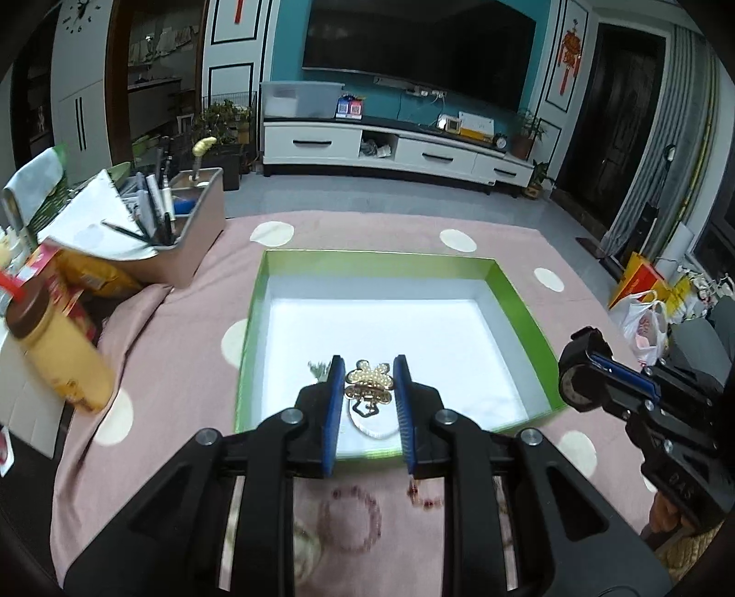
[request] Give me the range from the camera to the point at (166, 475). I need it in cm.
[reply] 4.6
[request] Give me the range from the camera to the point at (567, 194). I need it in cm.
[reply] 223.7
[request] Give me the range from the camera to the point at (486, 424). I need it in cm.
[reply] 24.0
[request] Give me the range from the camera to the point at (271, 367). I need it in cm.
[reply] 25.7
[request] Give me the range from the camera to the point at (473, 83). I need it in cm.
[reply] 154.9
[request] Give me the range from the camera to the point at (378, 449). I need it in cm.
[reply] 21.4
